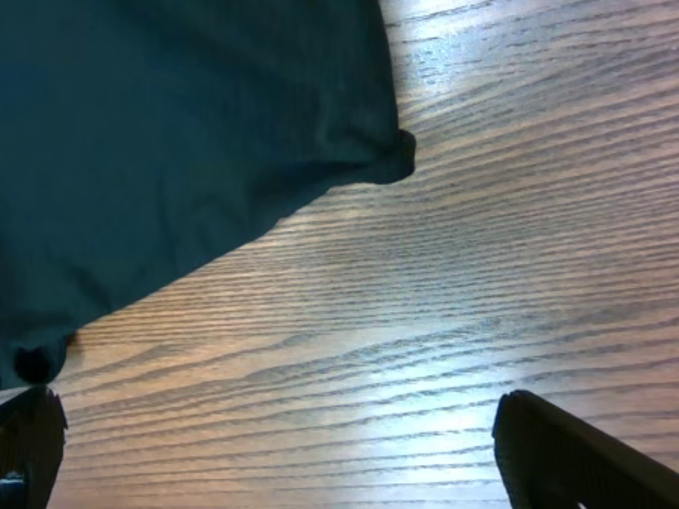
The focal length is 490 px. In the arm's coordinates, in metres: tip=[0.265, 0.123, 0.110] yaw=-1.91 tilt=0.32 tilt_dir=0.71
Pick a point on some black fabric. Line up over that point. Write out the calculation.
Black fabric: pixel (77, 123)
Where the gripper would land: (359, 246)
Error right in the picture ~ -0.136 m
Error up in the picture ~ 0.049 m
Picture right, in the arm's axes = (cos(yaw), sin(yaw)) = (cos(-1.91), sin(-1.91)) = (-0.333, -0.943)
Picture up, in the arm's axes = (-sin(yaw), cos(yaw)) = (0.943, -0.333)
Move = error right * picture right + error up * picture up = -0.136 * (-0.333, -0.943) + 0.049 * (0.943, -0.333) = (0.091, 0.112) m
New position = tip + move = (0.265, 0.123) + (0.091, 0.112) = (0.356, 0.235) m
Distance to move = sqrt(0.091**2 + 0.112**2) = 0.144 m
Lined up to begin with (within 0.02 m)? 0.144 >= 0.02, so no
